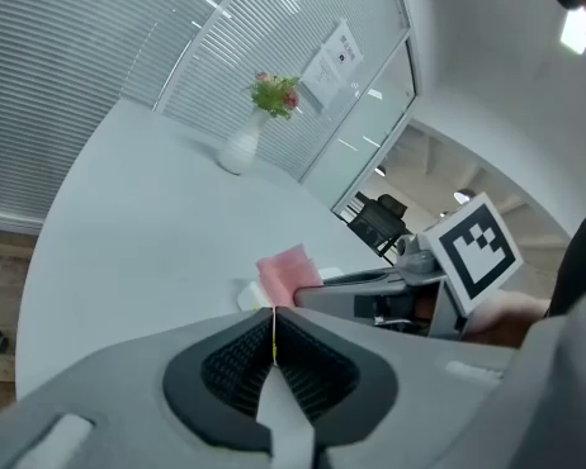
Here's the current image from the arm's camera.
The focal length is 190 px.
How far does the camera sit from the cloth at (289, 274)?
Roughly 197 mm.
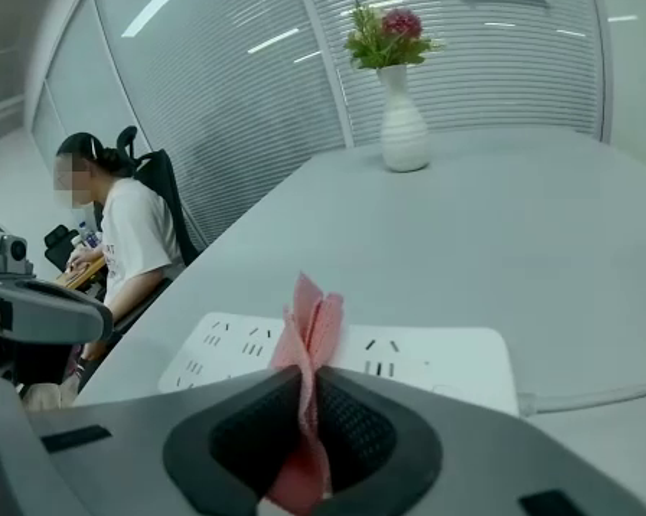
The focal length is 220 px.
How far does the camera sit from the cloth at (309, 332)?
Roughly 102 mm.
